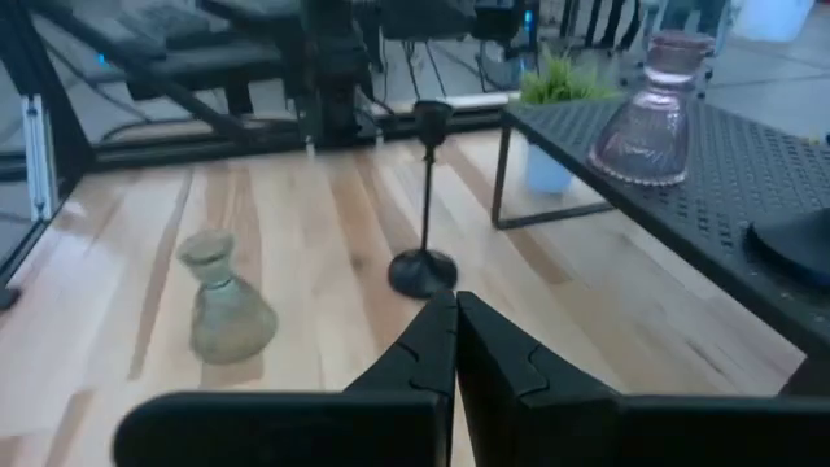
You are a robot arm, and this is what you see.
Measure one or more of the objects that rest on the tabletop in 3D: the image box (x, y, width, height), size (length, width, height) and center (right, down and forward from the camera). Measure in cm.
green glass vase: [178, 231, 100, 134], [5.4, 4.5, 9.1], [-14.2, 5.1, 31.6] cm

